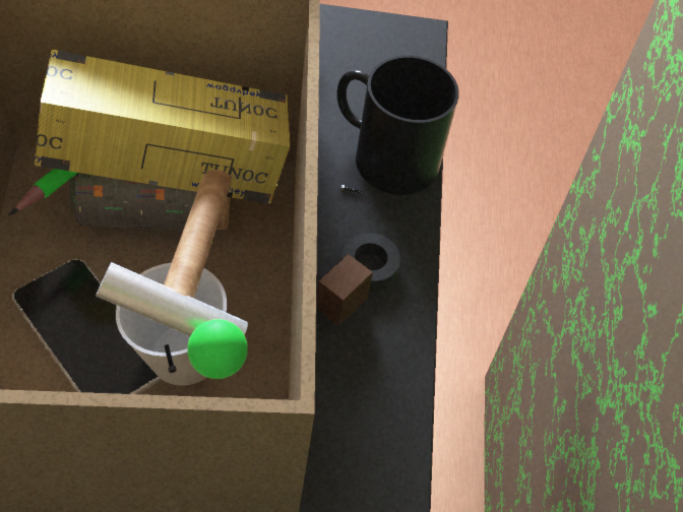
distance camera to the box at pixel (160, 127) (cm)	82.1
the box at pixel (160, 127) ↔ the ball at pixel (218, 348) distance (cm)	22.6
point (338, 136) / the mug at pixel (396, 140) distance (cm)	11.9
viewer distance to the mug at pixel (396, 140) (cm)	95.1
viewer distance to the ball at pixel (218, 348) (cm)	69.0
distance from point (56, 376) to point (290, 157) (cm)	32.6
